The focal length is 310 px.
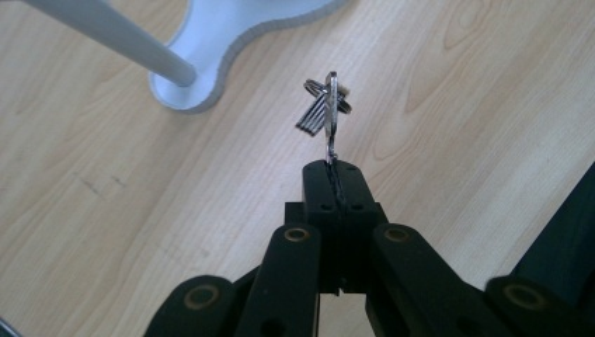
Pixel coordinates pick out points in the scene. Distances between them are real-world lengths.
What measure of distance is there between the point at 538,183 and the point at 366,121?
0.131 metres

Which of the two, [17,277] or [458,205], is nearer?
[458,205]

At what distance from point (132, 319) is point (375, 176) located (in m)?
0.237

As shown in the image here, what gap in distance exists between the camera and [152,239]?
0.257 m

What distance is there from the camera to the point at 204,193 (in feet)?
0.827

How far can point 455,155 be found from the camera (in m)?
0.227

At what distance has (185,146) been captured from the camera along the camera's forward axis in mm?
255

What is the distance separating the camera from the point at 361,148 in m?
0.236

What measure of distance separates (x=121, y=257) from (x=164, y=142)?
106mm

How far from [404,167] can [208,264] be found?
175mm

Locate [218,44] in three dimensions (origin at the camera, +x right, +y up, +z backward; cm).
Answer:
(-6.3, 9.9, -24.0)

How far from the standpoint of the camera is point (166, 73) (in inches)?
8.48

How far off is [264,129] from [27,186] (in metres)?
0.225

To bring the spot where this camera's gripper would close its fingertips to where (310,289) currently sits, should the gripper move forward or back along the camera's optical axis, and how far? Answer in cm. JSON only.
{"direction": "back", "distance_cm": 5.8}

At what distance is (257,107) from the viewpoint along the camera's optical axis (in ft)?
0.812

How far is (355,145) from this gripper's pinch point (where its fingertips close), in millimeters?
131

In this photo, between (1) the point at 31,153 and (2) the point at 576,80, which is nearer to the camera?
(2) the point at 576,80

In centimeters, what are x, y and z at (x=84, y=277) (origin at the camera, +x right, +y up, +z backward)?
(-18.7, -9.5, -26.5)

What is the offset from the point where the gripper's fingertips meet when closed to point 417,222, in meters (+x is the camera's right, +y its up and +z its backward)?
(0.081, -0.033, -0.116)

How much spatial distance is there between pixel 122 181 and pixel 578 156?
35.5 cm

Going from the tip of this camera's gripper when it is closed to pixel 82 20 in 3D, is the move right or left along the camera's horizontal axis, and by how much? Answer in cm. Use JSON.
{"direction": "left", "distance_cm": 11.1}

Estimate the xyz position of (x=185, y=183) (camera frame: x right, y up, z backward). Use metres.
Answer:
(-0.093, -0.012, -0.254)

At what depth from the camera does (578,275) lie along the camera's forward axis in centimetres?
22.9

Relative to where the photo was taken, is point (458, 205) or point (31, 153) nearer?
point (458, 205)

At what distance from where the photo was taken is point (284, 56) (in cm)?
24.5
